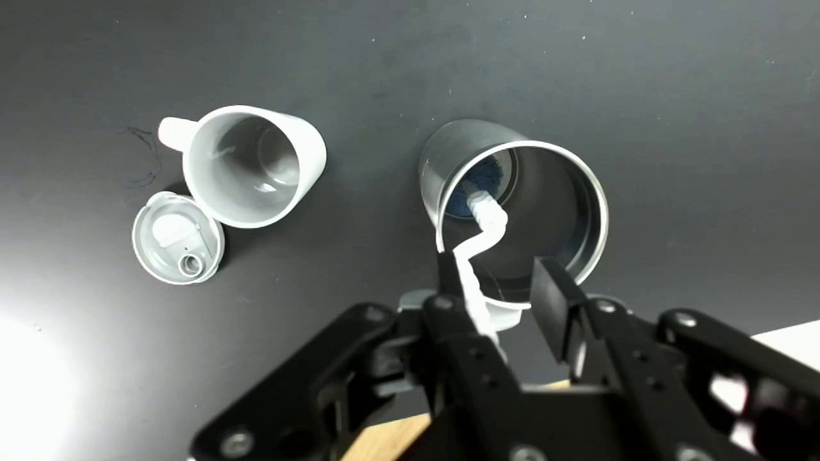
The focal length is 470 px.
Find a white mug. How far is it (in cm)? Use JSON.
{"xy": [254, 152], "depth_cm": 43.4}
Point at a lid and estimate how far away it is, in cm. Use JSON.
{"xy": [177, 235], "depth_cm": 45.6}
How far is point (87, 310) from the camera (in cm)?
49.0
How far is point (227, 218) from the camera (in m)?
0.33
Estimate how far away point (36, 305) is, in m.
0.49
